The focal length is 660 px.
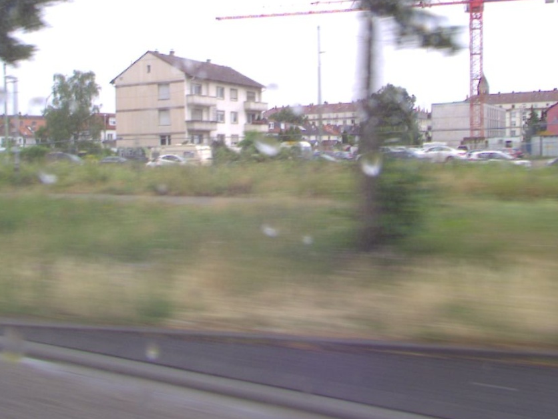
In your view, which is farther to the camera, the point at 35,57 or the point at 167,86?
the point at 167,86

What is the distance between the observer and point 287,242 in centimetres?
910

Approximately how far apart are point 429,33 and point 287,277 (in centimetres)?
485

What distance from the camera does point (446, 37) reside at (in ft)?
33.3

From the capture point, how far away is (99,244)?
10191 millimetres

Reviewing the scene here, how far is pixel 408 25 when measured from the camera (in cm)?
1014

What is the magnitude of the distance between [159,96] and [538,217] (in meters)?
66.2

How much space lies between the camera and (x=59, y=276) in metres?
6.98

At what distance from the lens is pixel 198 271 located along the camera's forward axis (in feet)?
24.9

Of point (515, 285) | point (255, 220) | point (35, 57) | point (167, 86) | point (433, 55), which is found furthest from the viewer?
point (167, 86)

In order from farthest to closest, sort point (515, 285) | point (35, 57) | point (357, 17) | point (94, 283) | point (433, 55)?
point (35, 57) → point (433, 55) → point (357, 17) → point (94, 283) → point (515, 285)

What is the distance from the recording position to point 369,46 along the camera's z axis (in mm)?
8372

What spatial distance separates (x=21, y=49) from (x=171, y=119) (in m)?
58.9

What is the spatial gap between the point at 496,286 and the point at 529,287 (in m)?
0.38

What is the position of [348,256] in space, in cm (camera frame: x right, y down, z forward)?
(89, 57, 858)

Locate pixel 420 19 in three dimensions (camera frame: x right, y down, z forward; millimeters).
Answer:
(2138, -2773, 9924)

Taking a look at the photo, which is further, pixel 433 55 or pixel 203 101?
pixel 203 101

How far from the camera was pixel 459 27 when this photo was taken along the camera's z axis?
1026 cm

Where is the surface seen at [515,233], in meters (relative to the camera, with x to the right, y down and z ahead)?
(3.50, 0.33, 10.01)

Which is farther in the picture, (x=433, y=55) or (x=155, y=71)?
(x=155, y=71)

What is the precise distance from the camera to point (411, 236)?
854 cm

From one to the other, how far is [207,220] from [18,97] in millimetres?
16965

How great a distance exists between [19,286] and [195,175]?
15474mm
